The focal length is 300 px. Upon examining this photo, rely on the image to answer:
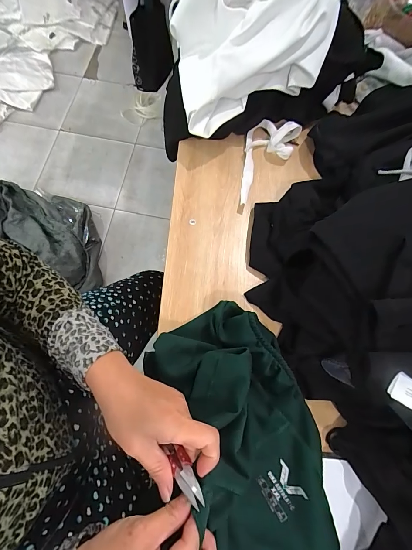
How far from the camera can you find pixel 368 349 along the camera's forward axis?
1.206 ft

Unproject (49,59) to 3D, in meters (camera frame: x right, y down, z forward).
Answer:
(-0.834, -1.131, 1.535)

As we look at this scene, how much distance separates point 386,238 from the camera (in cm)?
38.2

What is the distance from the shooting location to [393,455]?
370mm

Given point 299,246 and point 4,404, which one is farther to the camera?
point 299,246

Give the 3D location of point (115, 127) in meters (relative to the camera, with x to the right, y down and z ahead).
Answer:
(-0.461, -0.734, 1.477)

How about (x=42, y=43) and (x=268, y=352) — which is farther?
(x=42, y=43)

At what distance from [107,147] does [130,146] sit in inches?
4.38

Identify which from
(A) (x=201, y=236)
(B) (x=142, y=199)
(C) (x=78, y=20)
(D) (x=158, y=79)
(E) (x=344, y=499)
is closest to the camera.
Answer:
(E) (x=344, y=499)

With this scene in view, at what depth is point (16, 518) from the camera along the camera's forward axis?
212 millimetres

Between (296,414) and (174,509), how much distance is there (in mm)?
192

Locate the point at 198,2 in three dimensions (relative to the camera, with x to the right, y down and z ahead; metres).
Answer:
(-0.017, -0.482, 0.544)

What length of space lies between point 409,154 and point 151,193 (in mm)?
1081

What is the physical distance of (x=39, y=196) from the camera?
3.937 ft

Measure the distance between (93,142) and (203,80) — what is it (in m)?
1.12

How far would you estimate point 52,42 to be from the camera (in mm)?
1580

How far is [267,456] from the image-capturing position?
0.37 metres

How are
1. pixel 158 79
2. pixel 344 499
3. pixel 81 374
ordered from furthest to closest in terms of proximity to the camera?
pixel 158 79 > pixel 344 499 > pixel 81 374

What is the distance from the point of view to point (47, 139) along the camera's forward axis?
4.657 ft

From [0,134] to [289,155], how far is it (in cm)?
145.8

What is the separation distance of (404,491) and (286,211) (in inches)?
15.58

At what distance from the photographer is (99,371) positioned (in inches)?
10.84

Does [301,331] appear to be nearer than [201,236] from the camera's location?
Yes
